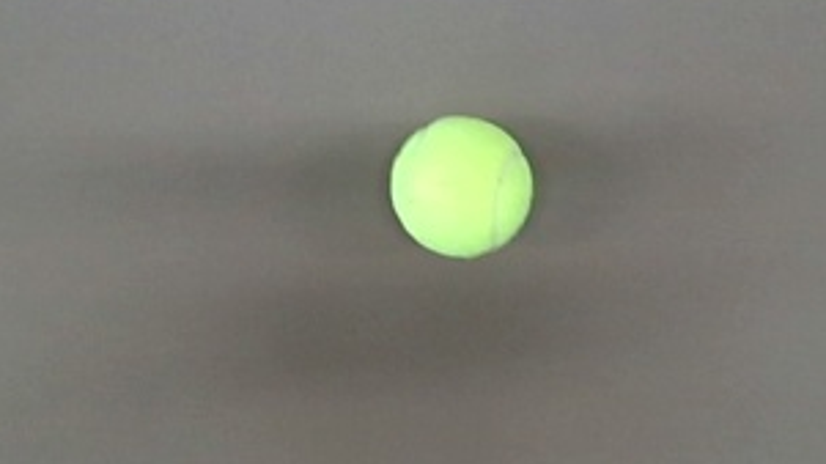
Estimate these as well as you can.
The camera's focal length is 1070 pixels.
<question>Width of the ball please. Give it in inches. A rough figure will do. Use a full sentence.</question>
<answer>The ball has a width of 3in.</answer>
